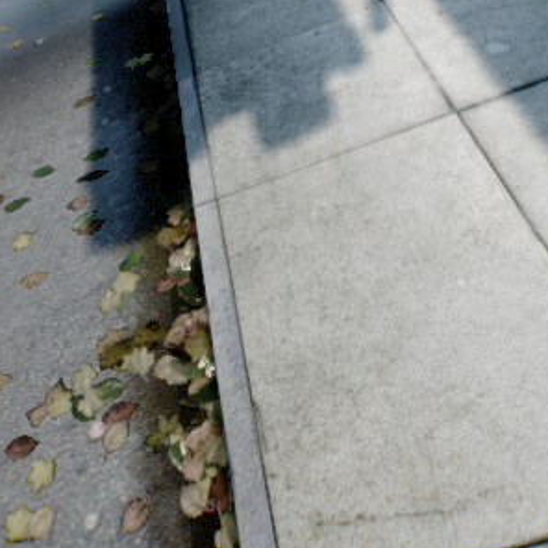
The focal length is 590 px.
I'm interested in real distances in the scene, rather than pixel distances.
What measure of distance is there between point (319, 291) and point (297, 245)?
29 centimetres

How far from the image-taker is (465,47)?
3.22m

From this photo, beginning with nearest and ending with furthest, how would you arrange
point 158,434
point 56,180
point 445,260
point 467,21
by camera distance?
point 445,260 < point 158,434 < point 467,21 < point 56,180

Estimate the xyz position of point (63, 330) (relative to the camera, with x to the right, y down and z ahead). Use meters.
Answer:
(-1.14, 0.28, 3.28)

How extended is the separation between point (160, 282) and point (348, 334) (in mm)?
1173

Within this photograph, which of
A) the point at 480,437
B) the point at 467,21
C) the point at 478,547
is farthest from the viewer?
the point at 467,21

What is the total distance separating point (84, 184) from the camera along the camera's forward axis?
3.90 meters

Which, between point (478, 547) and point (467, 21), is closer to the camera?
point (478, 547)

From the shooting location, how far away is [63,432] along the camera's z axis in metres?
2.95

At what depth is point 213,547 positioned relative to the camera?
248 centimetres

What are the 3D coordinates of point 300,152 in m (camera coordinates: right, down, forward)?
(0.15, -0.68, 3.17)

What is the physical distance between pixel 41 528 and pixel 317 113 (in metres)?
2.42

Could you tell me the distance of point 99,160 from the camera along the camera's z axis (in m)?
3.99

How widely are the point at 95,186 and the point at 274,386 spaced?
2.06m

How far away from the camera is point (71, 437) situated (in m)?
2.92

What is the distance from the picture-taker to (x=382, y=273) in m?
2.64

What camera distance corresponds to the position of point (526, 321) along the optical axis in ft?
7.68

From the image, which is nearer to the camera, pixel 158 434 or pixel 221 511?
pixel 221 511

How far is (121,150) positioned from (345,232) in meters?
1.92

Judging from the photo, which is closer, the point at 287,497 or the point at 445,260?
the point at 287,497

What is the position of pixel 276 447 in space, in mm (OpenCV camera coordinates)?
(10, 639, 2392)

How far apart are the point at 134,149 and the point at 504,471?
292cm

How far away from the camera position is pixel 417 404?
2.31 m
